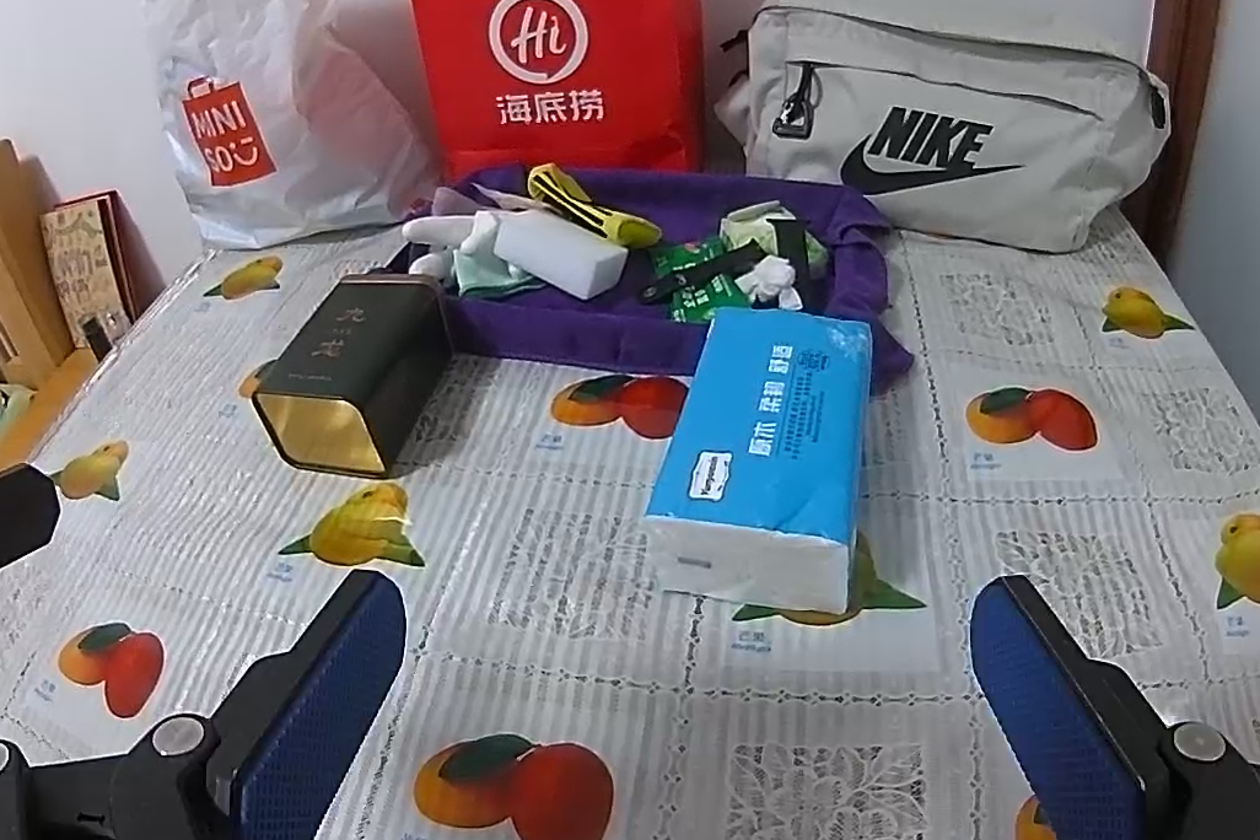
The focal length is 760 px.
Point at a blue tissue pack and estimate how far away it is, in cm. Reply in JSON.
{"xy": [750, 515], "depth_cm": 30.8}
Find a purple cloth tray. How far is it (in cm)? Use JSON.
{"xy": [614, 332], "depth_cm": 45.8}
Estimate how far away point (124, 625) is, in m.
0.320
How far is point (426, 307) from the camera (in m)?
0.446
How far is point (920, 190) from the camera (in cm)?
56.6
